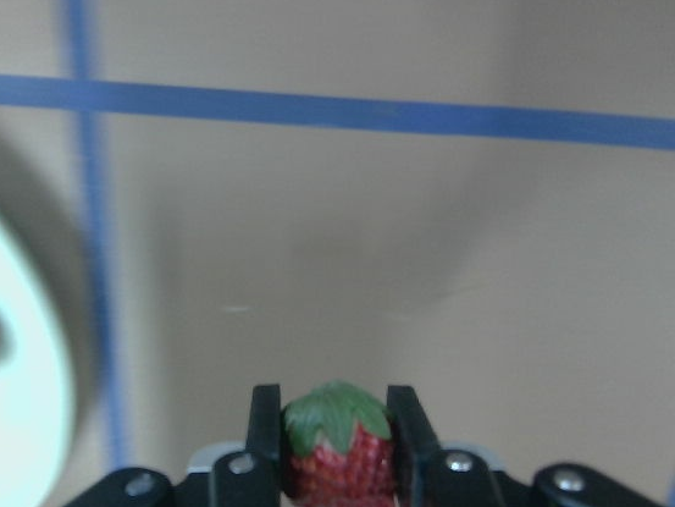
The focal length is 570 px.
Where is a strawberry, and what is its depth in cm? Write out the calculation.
Pixel: (339, 453)
Edge pixels: (285, 462), (390, 461)
Size in pixels = √((390 − 285)² + (462 − 461)²) = 105 px
Actual size ≈ 2.1 cm
Depth = focal length × actual size ÷ size in pixels = 570 × 2.1 ÷ 105 = 11.4 cm
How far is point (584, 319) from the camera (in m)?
0.214
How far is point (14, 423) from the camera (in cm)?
22.6
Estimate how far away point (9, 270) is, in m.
0.202
